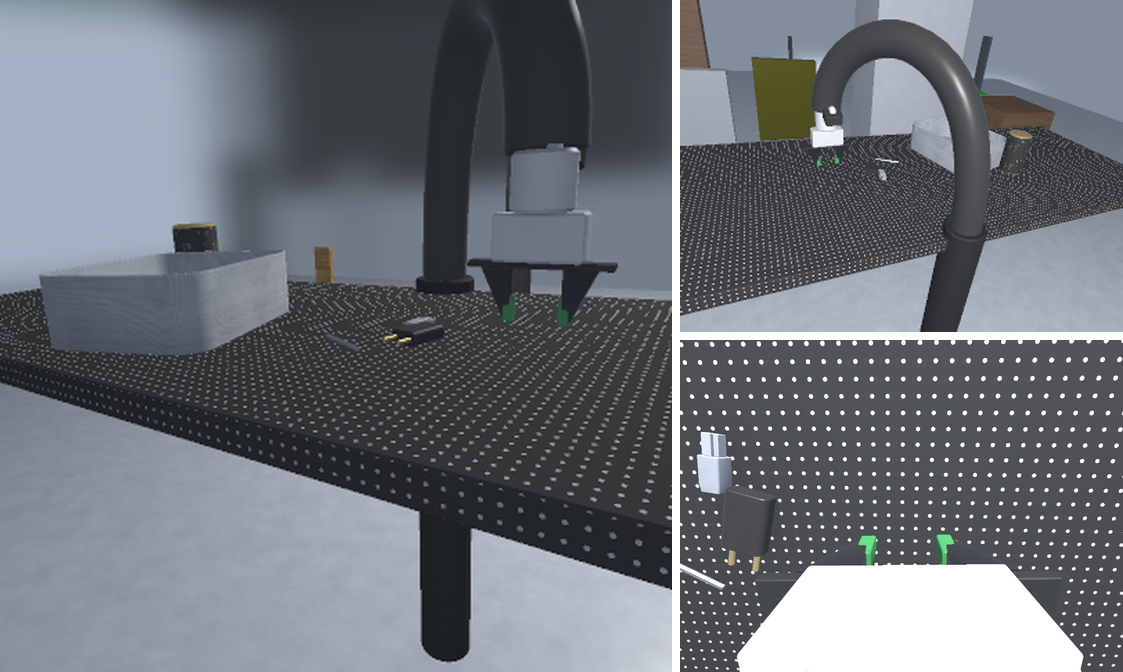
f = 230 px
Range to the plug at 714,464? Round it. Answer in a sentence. The plug at 714,464 sits 15 cm from the camera.
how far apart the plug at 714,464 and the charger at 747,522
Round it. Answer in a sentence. A straight line from the plug at 714,464 to the charger at 747,522 would be 4 cm long.
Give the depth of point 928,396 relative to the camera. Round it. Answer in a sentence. Judging by eye, point 928,396 is 15 cm from the camera.
